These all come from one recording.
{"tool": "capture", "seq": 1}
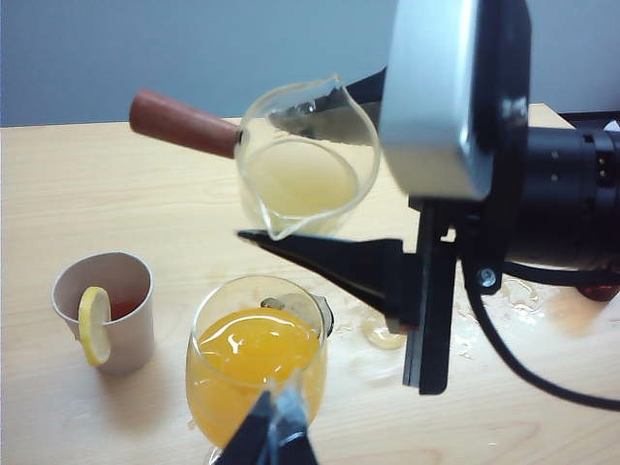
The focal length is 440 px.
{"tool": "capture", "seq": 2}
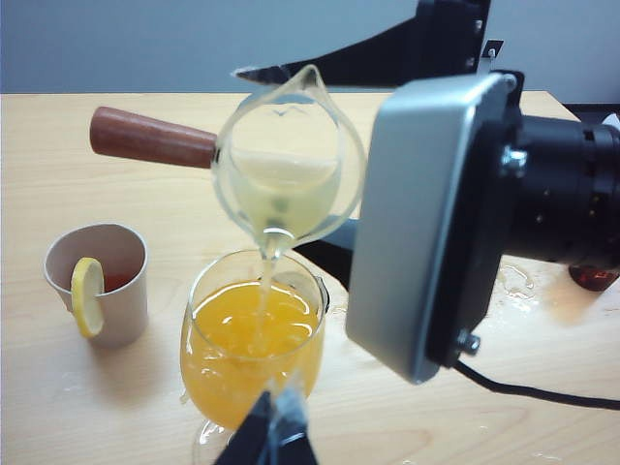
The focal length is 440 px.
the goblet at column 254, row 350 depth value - 22 cm
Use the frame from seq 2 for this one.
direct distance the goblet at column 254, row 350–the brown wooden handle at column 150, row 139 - 11 cm
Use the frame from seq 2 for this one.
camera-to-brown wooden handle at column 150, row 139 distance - 17 cm
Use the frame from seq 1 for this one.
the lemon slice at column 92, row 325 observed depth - 30 cm
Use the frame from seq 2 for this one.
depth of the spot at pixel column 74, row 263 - 36 cm
